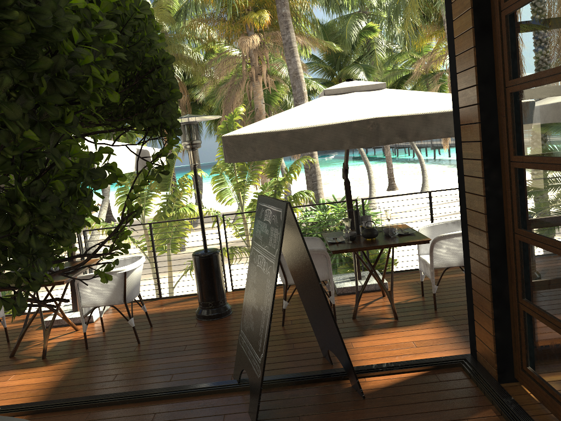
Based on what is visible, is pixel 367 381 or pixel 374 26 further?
pixel 374 26

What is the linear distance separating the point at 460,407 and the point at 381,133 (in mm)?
1950

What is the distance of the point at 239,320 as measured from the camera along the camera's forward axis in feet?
16.7

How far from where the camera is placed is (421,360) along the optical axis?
366cm

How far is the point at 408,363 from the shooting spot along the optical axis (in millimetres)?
3638

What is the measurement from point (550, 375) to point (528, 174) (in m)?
1.18

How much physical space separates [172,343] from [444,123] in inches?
124

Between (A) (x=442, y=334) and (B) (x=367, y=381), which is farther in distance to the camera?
(A) (x=442, y=334)

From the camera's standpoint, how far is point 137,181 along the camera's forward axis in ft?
36.8

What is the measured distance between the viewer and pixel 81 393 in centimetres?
382

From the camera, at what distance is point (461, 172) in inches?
137

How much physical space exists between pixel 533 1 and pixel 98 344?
4607 mm

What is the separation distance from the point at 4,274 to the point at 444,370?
11.4 ft

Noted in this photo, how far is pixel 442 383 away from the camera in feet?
11.0

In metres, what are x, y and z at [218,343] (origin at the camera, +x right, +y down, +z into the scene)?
(-0.57, 1.32, 4.52)

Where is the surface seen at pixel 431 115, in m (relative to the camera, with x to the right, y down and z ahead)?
(1.14, -0.65, 3.67)

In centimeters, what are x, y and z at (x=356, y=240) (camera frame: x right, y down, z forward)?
(75, 38, 478)

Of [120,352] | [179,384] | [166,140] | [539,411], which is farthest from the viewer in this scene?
[166,140]

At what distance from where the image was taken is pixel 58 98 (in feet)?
1.81

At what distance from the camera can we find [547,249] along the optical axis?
8.82 feet

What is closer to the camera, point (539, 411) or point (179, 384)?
point (539, 411)

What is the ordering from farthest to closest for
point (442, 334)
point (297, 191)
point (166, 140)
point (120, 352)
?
point (297, 191) > point (166, 140) > point (120, 352) > point (442, 334)

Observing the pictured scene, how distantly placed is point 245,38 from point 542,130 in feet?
51.3
